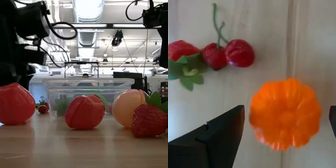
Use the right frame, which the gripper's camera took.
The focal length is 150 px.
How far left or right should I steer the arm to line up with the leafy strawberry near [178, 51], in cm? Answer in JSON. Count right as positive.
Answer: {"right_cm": -8.4}
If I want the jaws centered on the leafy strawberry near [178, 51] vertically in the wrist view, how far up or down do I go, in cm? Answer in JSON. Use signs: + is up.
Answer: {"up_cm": 4.0}
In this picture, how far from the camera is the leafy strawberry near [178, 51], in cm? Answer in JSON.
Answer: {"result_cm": 11.5}
